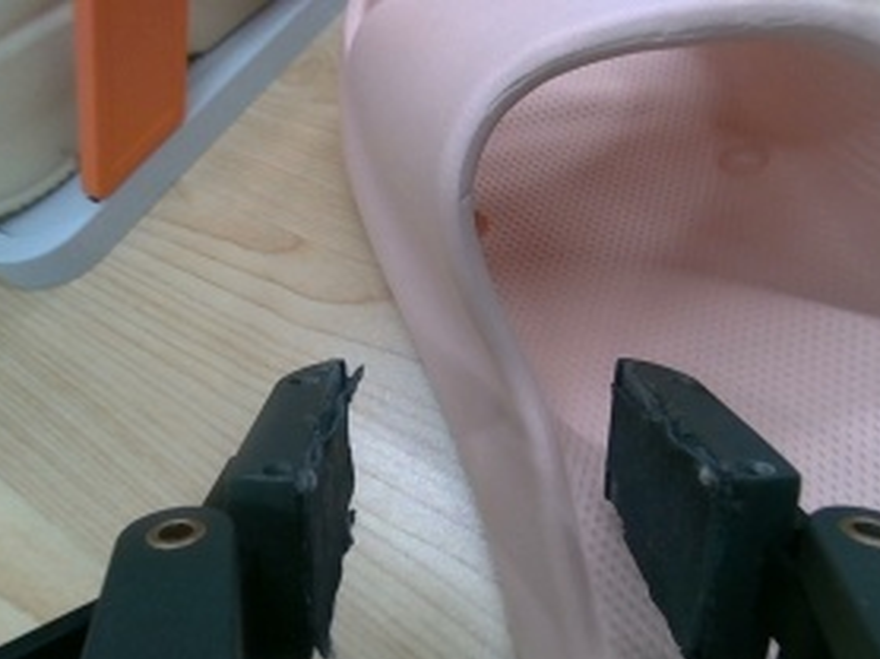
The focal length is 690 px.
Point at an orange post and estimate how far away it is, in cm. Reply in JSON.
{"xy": [134, 87], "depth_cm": 18.6}
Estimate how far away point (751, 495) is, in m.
0.072
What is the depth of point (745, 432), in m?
0.081
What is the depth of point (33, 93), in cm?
18.3
